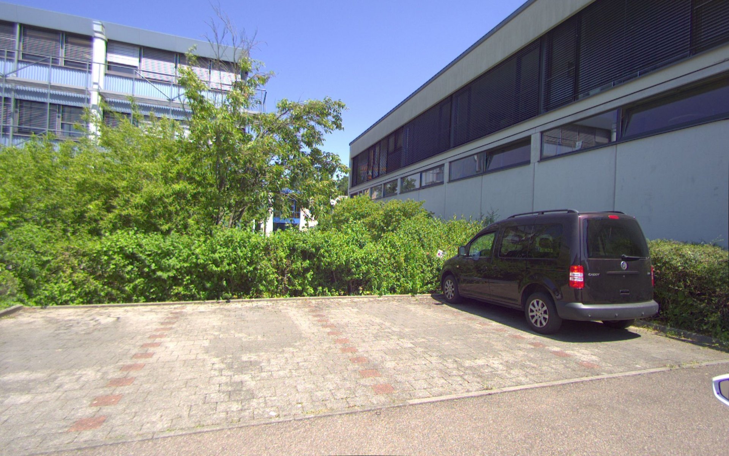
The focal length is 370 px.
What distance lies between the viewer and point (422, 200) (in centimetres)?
2015

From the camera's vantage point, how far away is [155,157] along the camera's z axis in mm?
8129

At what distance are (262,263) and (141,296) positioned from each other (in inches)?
93.9

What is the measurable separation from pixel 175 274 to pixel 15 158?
194 inches

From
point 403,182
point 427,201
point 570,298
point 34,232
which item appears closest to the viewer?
point 570,298

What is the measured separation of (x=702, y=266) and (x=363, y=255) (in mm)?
6031

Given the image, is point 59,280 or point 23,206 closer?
point 59,280

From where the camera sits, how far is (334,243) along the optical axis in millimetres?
8481

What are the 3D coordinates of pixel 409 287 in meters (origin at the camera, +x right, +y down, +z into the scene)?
(1.03, 1.32, 9.11)

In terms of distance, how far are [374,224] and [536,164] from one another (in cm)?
708

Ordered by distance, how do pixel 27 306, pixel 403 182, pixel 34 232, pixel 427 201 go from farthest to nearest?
pixel 403 182, pixel 427 201, pixel 34 232, pixel 27 306

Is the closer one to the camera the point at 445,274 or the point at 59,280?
the point at 59,280

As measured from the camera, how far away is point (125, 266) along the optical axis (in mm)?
7256

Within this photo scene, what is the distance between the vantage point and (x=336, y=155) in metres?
12.0

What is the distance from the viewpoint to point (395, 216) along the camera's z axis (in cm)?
1748

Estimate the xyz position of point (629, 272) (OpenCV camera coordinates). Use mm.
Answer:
(3816, 581, 5440)

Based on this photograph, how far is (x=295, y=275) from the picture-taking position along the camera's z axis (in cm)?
841

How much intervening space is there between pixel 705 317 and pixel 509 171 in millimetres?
8733

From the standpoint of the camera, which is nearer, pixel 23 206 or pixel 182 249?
pixel 182 249

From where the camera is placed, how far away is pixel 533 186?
491 inches

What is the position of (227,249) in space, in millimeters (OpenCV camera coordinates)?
(-2869, 368, 7653)

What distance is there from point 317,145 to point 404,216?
5368 millimetres

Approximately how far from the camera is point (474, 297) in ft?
27.8
